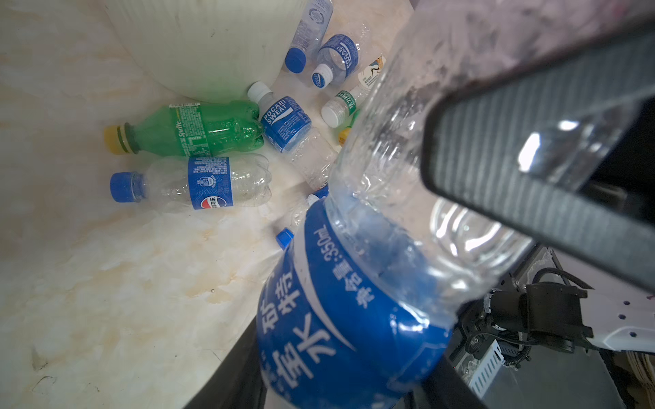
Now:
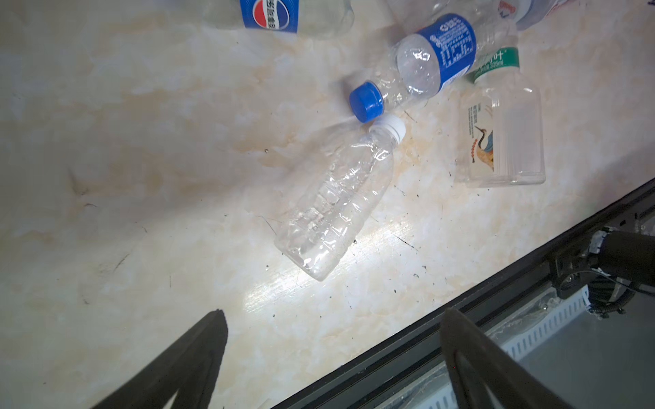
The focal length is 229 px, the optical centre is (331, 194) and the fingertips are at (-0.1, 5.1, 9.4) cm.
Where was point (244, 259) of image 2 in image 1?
[192, 394]
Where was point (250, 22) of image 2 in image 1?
[198, 208]
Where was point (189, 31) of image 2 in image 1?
[152, 215]
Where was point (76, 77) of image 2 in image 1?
[55, 267]
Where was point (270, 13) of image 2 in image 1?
[213, 203]
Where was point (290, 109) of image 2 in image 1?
[232, 253]
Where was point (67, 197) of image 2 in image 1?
[25, 374]
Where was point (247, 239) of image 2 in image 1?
[195, 374]
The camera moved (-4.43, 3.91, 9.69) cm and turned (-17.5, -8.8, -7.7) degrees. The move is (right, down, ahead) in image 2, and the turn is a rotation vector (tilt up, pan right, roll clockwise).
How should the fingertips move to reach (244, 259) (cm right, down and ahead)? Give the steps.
Same point in image 1: (192, 394)
Lens distortion: small, but non-square pixels can throw off triangulation
Estimated depth ≈ 21.5 cm
Right of the camera ≈ -8.2 cm
Down from the camera ≈ 5.7 cm
From the fingertips = (right, down, depth) - fingertips = (-8.2, 5.7, 21.5) - (-0.1, 5.1, 9.4) = (-8.1, 0.6, 12.1) cm
Would the fingertips close on that exact spot? no
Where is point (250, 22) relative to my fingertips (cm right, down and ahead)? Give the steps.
Same point in image 1: (198, 208)
Lens distortion: small, but non-square pixels can throw off triangulation
Estimated depth ≈ 17.4 cm
Right of the camera ≈ -6.2 cm
Down from the camera ≈ -12.3 cm
From the fingertips = (right, down, depth) - fingertips = (-6.2, -12.3, 17.4) - (-0.1, 5.1, 9.4) = (-6.1, -17.4, 8.0) cm
Would the fingertips close on that exact spot? no
